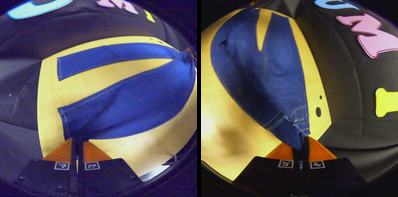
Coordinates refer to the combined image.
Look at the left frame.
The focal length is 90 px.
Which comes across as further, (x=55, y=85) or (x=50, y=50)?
(x=50, y=50)

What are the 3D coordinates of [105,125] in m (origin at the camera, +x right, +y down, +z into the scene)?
(0.017, 0.063, 0.174)

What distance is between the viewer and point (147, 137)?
155 millimetres

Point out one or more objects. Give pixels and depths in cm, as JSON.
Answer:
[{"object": "table", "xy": [50, 98], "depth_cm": 23.1}, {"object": "jeans", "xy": [149, 90], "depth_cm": 20.9}]

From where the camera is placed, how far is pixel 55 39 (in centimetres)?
31.2

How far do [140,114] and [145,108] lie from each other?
0.025 metres

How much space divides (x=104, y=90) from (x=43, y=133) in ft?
0.667

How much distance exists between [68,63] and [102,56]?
14.1cm

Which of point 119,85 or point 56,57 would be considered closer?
point 119,85

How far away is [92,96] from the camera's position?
219mm

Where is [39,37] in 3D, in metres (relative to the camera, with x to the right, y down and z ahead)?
(-0.249, -0.337, 0.245)

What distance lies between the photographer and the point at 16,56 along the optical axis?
24.4 centimetres

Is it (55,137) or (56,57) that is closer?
(55,137)

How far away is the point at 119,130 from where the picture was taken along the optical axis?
6.40 inches

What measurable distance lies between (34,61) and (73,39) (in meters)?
0.266

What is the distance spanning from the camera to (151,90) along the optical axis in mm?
209

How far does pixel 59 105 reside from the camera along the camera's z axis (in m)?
0.216

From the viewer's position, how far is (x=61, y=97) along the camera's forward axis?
0.229 m
